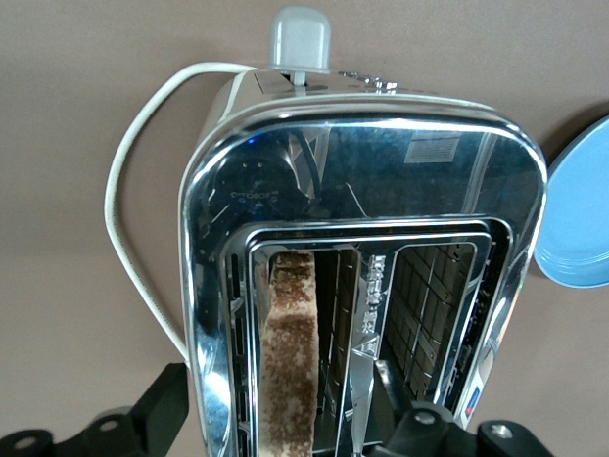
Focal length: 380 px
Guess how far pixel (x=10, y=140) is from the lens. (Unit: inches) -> About 10.6 inches.
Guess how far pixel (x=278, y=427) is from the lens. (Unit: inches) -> About 4.9 inches.
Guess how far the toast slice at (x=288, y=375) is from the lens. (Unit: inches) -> About 4.9 inches.
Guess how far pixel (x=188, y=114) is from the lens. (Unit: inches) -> About 11.2 inches.
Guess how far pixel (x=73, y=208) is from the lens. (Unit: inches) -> About 11.8 inches.
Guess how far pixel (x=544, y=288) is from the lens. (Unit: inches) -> About 17.0 inches.
